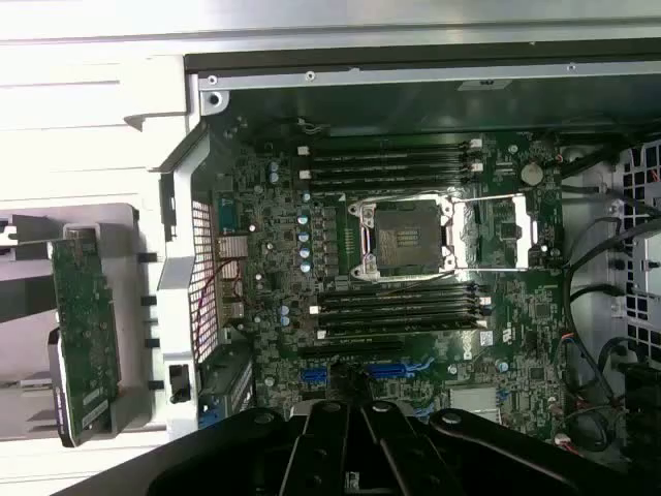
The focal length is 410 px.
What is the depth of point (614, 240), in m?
0.32
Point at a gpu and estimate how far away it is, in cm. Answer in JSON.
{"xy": [85, 319], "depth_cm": 31.4}
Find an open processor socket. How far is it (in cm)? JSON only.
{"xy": [405, 236], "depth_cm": 35.9}
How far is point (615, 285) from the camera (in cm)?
37.9
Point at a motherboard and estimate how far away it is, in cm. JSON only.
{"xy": [413, 311], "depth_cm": 36.1}
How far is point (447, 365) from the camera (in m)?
0.36
